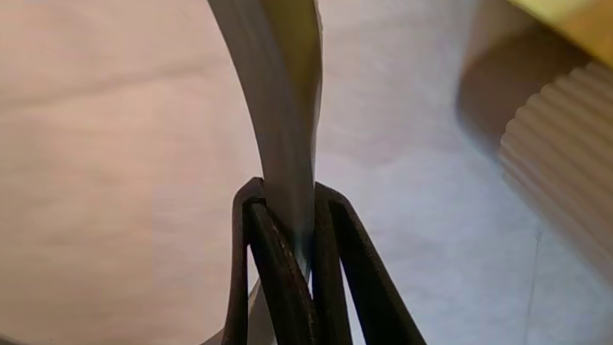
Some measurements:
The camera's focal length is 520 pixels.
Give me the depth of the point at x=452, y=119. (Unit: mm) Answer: The distance from the camera to the point at x=452, y=119 is 495 millimeters.
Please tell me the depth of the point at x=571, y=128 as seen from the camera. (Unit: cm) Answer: The point at x=571, y=128 appears at a camera distance of 33.1 centimeters.
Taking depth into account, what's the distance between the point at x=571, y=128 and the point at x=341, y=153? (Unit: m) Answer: The vector from the point at x=571, y=128 to the point at x=341, y=153 has a length of 0.207 meters.
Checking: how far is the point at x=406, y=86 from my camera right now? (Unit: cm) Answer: The point at x=406, y=86 has a depth from the camera of 47.4 centimeters.
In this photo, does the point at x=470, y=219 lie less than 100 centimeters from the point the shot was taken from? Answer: Yep.
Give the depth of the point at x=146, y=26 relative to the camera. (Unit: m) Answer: In this image, the depth of the point at x=146, y=26 is roughly 0.414 meters.
